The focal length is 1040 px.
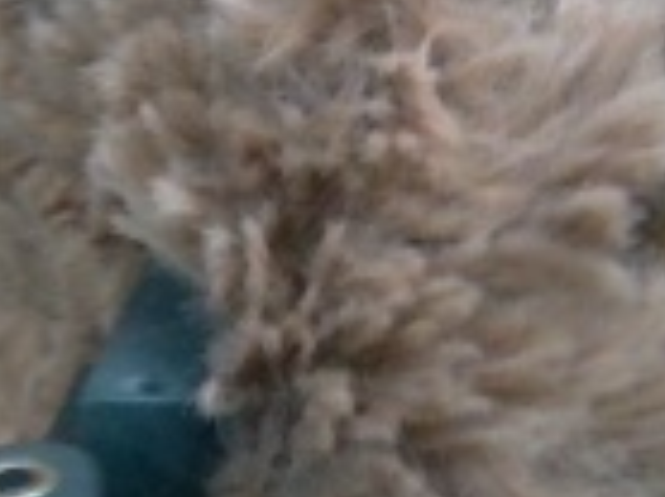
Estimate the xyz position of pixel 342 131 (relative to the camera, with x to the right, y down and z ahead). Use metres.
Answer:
(0.001, -0.008, 0.073)

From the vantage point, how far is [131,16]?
0.272 ft

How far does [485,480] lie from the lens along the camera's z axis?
0.067 m

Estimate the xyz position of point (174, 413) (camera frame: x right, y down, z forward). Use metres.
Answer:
(-0.011, 0.011, 0.072)

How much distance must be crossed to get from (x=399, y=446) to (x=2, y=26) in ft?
0.166

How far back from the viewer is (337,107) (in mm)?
73

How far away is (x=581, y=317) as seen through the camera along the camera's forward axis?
6.9cm

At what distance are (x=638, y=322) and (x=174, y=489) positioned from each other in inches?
1.33

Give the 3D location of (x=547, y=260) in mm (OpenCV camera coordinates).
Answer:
(14, 1, 69)

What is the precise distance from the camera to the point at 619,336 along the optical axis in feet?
0.225

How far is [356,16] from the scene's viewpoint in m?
0.074

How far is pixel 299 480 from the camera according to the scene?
0.228 ft

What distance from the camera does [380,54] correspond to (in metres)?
0.073

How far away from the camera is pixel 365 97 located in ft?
0.238
